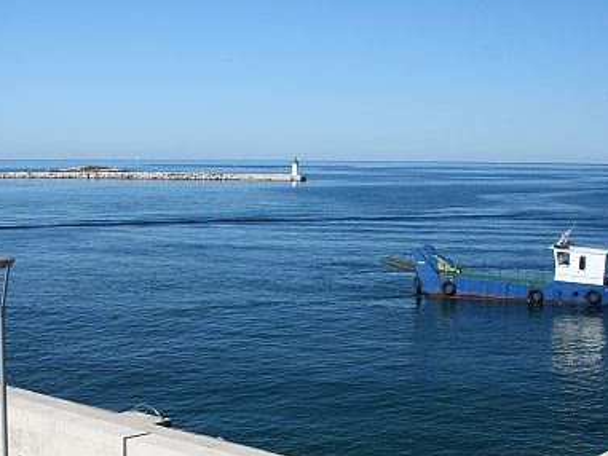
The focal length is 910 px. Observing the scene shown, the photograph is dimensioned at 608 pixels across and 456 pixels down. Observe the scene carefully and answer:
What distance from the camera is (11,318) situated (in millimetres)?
45762

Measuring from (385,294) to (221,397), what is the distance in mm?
27146

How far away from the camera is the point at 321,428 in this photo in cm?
2709

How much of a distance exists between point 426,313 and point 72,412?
124ft

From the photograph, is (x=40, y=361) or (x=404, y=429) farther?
(x=40, y=361)

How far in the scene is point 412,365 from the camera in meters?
37.0

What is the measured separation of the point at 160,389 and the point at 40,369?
6087 mm

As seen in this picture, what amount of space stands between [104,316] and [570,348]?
22817 millimetres

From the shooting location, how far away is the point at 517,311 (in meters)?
52.8

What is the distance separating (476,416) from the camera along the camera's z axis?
29495mm

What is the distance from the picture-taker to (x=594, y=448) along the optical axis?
26.5 meters

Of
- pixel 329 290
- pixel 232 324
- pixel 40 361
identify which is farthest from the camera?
pixel 329 290

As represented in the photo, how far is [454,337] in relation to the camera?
145 feet

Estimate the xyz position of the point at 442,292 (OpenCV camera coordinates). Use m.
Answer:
(8.61, 4.03, 56.51)

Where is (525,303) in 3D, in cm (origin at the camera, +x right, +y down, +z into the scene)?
(1333, 458, 5486)

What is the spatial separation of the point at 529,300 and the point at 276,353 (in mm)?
22407

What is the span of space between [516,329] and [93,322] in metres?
21.6

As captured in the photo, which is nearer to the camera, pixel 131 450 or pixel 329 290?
pixel 131 450

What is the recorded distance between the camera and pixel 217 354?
122ft

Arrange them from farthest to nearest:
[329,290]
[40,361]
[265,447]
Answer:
1. [329,290]
2. [40,361]
3. [265,447]

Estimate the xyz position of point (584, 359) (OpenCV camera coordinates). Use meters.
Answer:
(12.27, 5.77, 39.85)

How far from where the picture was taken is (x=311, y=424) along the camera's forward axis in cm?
2743

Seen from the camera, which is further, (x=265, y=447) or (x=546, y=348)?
(x=546, y=348)
